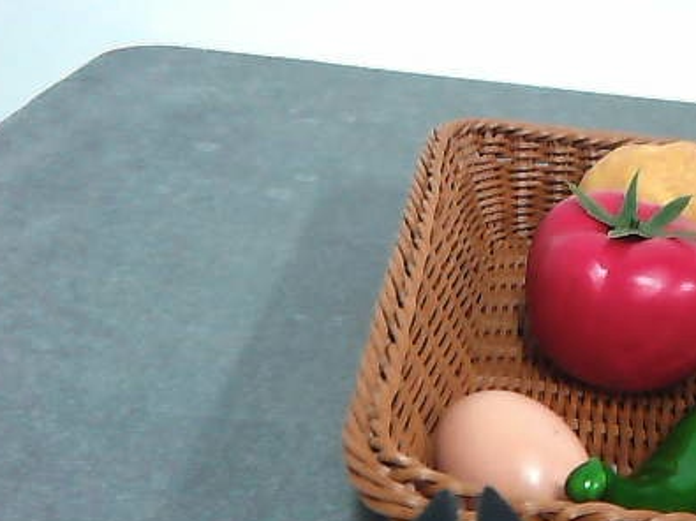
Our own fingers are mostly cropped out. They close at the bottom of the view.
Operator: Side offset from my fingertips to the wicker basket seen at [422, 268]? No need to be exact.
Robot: That's 2 centimeters to the left.
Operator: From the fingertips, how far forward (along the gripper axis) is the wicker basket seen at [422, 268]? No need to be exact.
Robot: Approximately 18 centimeters.
